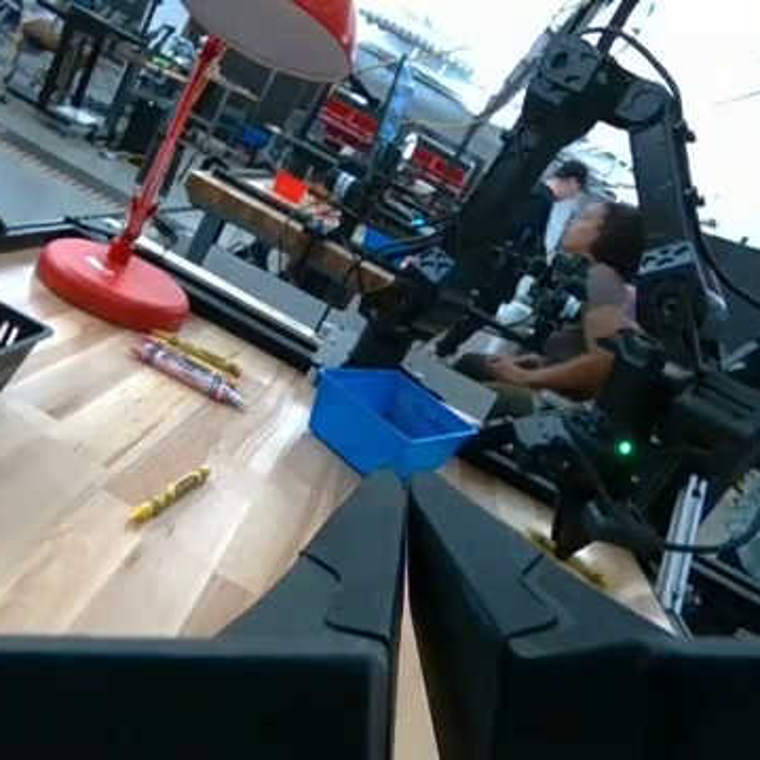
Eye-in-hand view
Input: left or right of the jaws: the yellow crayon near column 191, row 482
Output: left
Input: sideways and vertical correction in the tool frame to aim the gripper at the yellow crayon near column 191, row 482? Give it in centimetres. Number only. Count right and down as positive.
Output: (-11.5, 15.8)
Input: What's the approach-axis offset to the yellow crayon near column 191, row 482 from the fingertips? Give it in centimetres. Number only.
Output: 30.5
